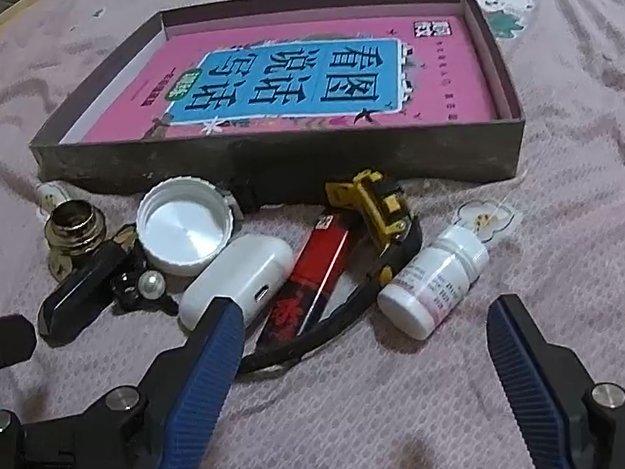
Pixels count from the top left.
Query: Could you tell me how long the white pill bottle at (442, 274) is in the real world? Round it.
Result: about 0.05 meters
Query: Give the depth of the red lighter at (299, 301) relative to the camera. Round it.
Result: about 0.20 meters
Query: How wide should I open the fingers to get around the white pill bottle at (442, 274)? Round it.
Result: about 0.03 meters
